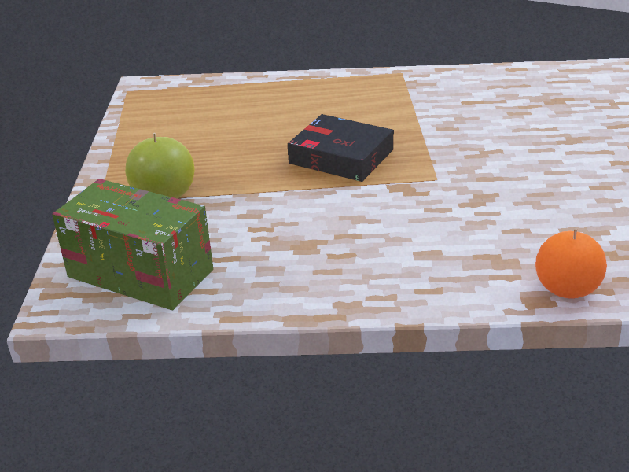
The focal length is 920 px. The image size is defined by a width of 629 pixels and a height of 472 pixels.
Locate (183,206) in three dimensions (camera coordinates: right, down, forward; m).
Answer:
(-0.118, -0.027, 0.835)

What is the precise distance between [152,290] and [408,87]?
1.656ft

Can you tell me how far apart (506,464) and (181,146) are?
87.4 centimetres

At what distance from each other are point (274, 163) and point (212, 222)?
12.9cm

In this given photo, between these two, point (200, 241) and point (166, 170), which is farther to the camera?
point (166, 170)

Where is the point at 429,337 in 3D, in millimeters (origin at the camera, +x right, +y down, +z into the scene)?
(100, 88, 799)

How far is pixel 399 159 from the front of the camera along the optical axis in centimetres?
103.2

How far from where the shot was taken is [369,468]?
1540 mm

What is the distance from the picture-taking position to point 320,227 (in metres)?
0.928

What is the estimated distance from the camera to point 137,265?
2.679 feet

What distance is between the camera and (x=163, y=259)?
2.610 ft

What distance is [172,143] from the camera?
954mm

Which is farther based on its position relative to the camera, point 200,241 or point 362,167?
point 362,167

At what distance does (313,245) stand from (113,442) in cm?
86.8

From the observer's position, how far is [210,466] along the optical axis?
155.8 centimetres

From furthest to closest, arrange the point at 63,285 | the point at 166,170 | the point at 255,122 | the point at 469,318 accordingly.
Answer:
the point at 255,122 > the point at 166,170 > the point at 63,285 > the point at 469,318

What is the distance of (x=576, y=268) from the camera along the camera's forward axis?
2.567 ft
